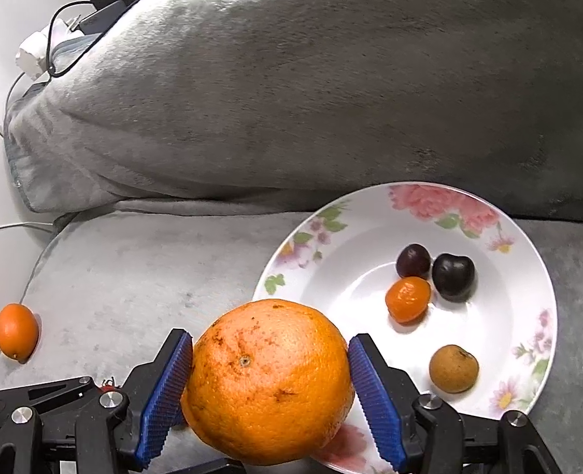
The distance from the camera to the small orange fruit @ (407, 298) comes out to 6.7 inches.
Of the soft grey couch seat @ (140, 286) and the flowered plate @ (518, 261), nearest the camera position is the flowered plate.
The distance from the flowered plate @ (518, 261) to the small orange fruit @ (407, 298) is 2.9 inches.
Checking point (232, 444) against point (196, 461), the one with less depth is point (232, 444).
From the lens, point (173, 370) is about 3.6 inches away.
